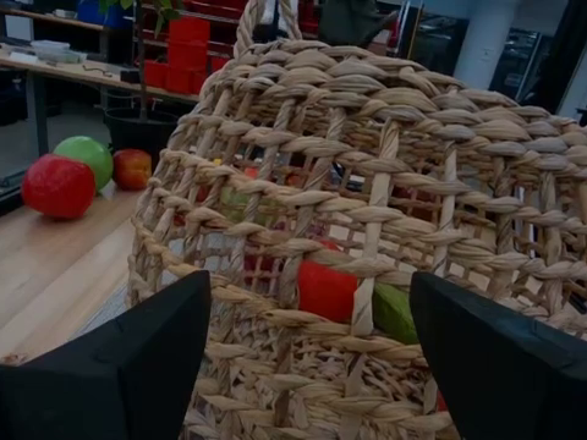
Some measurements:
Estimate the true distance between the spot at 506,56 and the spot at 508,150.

493.2 centimetres

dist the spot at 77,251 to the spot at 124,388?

43.6 centimetres

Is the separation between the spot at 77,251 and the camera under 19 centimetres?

no

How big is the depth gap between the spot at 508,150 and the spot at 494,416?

8.8 centimetres

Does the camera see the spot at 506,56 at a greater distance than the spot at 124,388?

yes

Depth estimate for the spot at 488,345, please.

7.4 centimetres

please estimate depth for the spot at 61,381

4.4 centimetres

